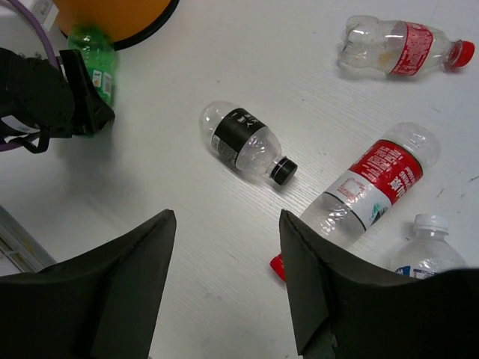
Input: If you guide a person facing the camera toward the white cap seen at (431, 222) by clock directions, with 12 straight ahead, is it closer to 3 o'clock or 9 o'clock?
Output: 9 o'clock
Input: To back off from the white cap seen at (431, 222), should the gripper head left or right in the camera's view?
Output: Left
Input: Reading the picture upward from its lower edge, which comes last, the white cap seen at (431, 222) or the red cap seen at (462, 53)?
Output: The red cap
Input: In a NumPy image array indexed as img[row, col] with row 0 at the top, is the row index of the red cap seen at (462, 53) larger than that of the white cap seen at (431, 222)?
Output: No
